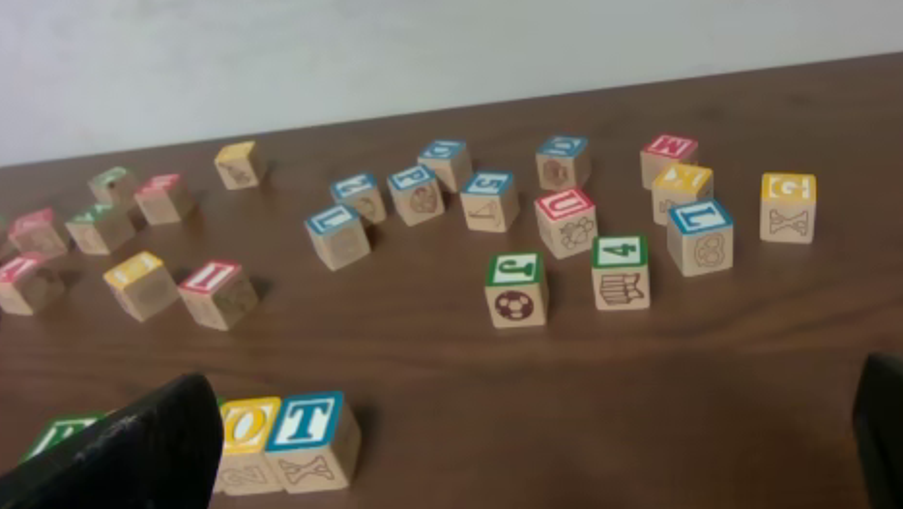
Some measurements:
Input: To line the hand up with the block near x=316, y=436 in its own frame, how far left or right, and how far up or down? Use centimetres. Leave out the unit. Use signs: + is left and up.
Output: +8.9, -13.5
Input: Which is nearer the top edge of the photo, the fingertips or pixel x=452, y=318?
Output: pixel x=452, y=318
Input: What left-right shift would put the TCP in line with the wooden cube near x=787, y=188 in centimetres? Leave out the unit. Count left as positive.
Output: -15.5
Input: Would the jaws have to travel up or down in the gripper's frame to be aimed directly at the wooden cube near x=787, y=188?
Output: down
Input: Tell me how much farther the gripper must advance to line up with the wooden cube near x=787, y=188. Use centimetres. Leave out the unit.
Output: 26.7
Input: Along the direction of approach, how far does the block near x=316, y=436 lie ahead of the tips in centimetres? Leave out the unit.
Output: 12.9
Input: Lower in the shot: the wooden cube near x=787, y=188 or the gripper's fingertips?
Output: the gripper's fingertips
